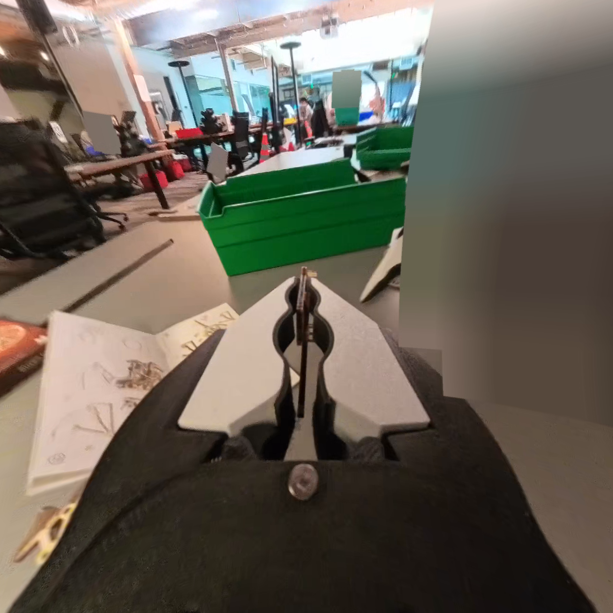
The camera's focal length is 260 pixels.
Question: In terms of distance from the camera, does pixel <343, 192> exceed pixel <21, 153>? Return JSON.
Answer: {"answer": false}

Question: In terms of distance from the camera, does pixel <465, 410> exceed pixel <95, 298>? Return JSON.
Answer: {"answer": false}

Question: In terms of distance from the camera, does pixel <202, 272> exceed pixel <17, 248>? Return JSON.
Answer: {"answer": false}

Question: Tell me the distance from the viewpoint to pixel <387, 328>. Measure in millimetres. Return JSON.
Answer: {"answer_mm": 266}

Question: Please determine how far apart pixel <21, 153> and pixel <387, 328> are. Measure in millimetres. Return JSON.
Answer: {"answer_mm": 2143}

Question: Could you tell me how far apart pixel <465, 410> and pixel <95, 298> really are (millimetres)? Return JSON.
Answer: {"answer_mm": 469}

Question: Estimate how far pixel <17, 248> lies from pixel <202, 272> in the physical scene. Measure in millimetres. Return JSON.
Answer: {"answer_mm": 1800}

